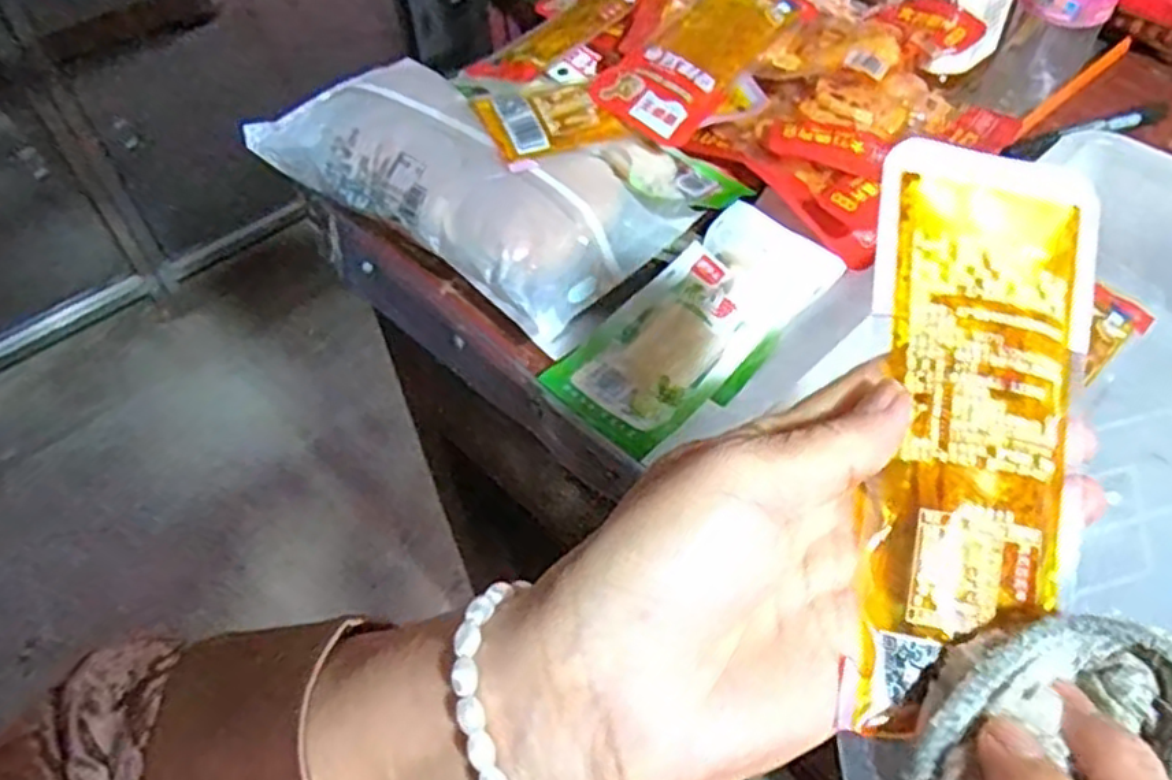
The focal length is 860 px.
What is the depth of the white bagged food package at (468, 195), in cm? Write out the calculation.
Edges: (245, 127), (699, 213)
Physical size ≈ 26.3 cm
Size in the image = √((699 - 245)² + (213 - 127)²) = 462 px
Distance from the camera = focal length × physical size / size in the image = 860 × 26.3 / 462 = 49.0 cm
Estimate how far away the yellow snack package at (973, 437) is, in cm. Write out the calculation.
Edges: (947, 142), (902, 728)
Physical size ≈ 15.5 cm
Size in the image = √((947 - 902)² + (728 - 142)²) = 588 px
Distance from the camera = focal length × physical size / size in the image = 860 × 15.5 / 588 = 22.7 cm
